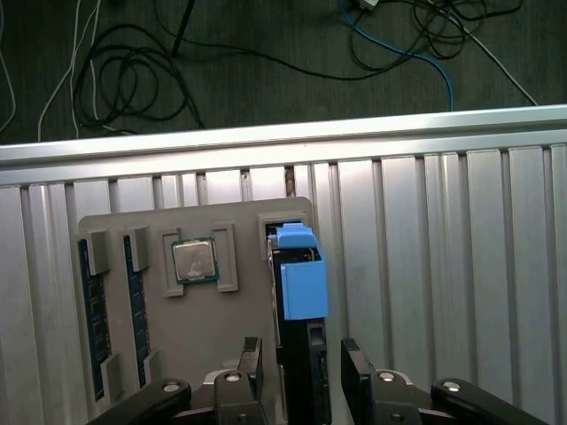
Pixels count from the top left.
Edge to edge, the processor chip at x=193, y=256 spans 3.4 centimeters.
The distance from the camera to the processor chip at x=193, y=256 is 29.9 centimeters.
